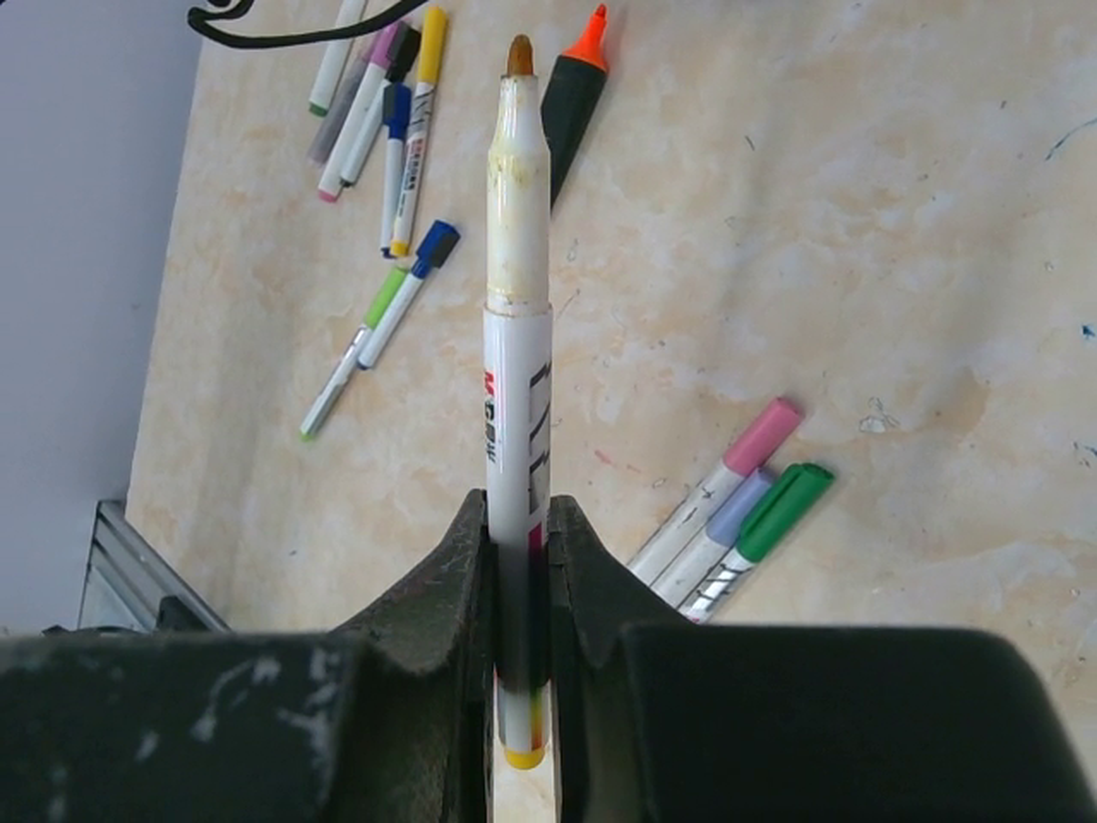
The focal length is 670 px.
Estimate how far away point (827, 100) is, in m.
0.24
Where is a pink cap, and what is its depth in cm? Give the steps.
Location: (779, 420)
Edge pixels: (731, 470), (792, 406)
Size in pixels = √((792 - 731)² + (470 - 406)²) = 88 px
Real size ≈ 3.2 cm
Distance from the camera = focal length · real size / size in pixels = 670 · 3.2 / 88 = 24.4 cm
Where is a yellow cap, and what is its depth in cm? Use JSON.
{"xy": [432, 42], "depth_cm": 38.2}
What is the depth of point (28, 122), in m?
0.59
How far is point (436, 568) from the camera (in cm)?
10.0
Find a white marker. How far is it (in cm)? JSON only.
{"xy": [520, 309], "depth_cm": 9.0}
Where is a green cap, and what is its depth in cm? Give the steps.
Location: (806, 480)
Edge pixels: (741, 552), (818, 467)
Size in pixels = √((818 - 741)² + (552 - 467)²) = 115 px
Real size ≈ 4.1 cm
Distance from the camera = focal length · real size / size in pixels = 670 · 4.1 / 115 = 23.9 cm
